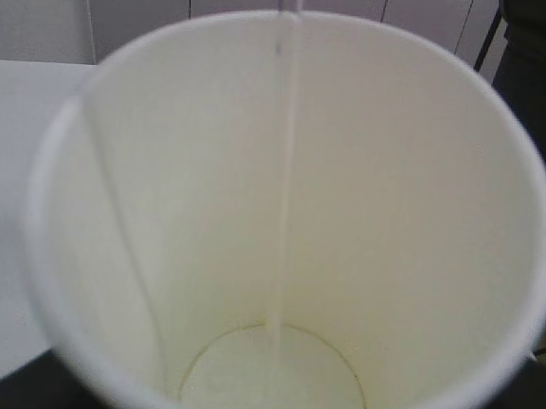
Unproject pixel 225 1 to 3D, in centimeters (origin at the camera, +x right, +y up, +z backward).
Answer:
(-10.4, 44.7, -101.2)

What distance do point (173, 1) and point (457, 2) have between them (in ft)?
2.132

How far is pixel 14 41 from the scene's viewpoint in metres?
0.888

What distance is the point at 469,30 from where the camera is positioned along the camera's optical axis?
1.115 meters

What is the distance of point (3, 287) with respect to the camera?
31.0 centimetres

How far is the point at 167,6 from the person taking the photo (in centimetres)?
101.6

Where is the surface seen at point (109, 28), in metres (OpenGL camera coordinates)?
(-0.368, 0.396, -1.039)

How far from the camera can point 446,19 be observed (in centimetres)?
110.0

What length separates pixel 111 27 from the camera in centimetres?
103.8

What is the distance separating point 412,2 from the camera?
1.071 metres

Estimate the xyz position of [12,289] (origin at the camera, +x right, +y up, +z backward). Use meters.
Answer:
(-0.170, -0.056, -0.309)

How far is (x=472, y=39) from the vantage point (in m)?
1.129

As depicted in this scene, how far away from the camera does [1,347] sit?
0.895ft
